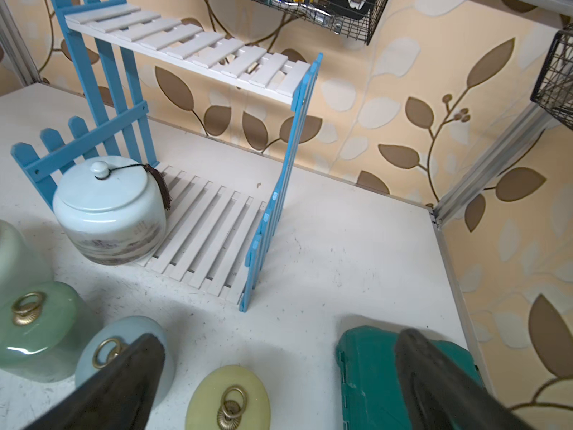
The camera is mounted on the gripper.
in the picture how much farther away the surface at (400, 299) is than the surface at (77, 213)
187 millimeters.

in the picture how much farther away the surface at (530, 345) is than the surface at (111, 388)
331 millimeters.

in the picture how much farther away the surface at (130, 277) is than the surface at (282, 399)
49 millimeters.

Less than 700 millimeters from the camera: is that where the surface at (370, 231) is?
Yes.

